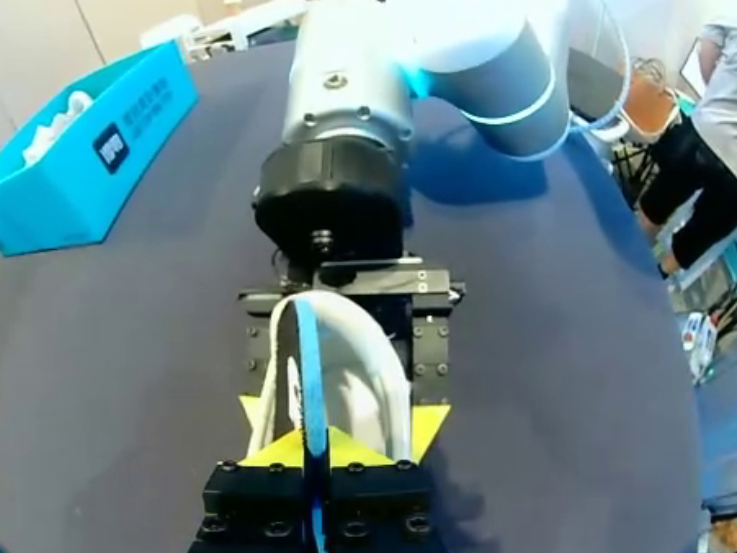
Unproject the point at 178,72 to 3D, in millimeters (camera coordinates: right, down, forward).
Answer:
(-311, -363, 458)

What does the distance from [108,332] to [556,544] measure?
0.415 metres

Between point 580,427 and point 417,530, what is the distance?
0.211 meters

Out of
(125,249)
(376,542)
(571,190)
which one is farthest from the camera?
(571,190)

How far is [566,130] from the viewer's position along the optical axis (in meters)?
0.260

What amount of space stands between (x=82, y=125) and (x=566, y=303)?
53.4cm

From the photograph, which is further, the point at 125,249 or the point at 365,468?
the point at 125,249

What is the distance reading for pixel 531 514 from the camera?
0.172 m

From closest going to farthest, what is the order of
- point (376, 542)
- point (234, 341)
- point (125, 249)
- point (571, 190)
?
point (376, 542), point (234, 341), point (125, 249), point (571, 190)

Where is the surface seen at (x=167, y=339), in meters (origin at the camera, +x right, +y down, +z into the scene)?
(-0.169, 0.053, 0.254)

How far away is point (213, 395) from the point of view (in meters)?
0.228

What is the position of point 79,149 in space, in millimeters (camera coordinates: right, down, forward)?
(-321, -154, 272)

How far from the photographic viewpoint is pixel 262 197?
14.1 cm

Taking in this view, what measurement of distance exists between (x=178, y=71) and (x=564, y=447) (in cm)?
71.2

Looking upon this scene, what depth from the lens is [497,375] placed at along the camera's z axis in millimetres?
232

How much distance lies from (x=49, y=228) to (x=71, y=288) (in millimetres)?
99

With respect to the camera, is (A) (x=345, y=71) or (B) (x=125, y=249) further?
(B) (x=125, y=249)

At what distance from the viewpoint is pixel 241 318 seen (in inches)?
10.44

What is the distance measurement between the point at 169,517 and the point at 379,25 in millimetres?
406

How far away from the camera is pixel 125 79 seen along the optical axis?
329 mm

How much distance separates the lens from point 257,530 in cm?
6.0

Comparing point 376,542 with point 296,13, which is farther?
point 296,13

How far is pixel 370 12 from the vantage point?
0.231 metres
